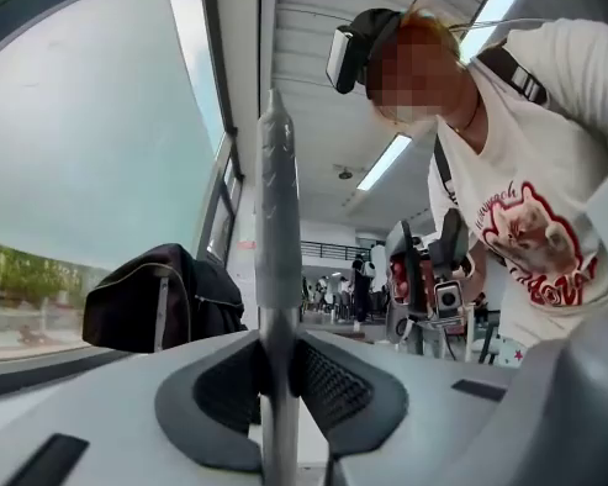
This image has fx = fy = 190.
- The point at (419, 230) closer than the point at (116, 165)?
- No
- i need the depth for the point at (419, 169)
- It's about 2.88 metres away.
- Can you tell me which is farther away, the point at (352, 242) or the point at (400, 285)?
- Probably the point at (352, 242).
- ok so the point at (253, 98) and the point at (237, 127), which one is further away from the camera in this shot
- The point at (237, 127) is further.
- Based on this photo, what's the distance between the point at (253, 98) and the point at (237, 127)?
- The distance is about 0.46 metres.
